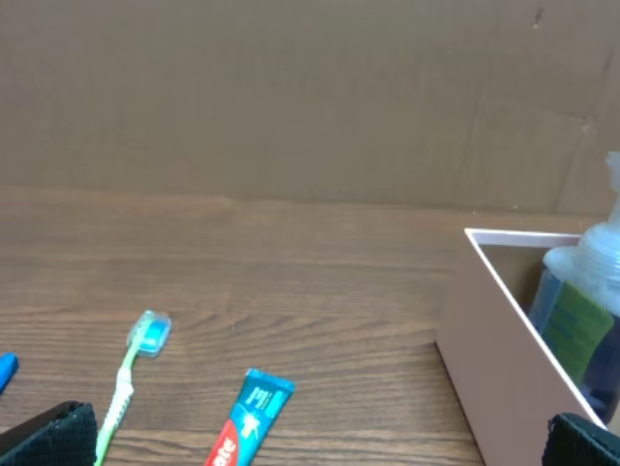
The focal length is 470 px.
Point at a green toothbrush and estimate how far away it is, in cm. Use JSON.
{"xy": [150, 329], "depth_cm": 35.8}
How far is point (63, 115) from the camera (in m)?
0.55
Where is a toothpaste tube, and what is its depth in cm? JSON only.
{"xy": [267, 391], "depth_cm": 31.6}
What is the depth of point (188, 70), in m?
0.53
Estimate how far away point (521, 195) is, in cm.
63.0
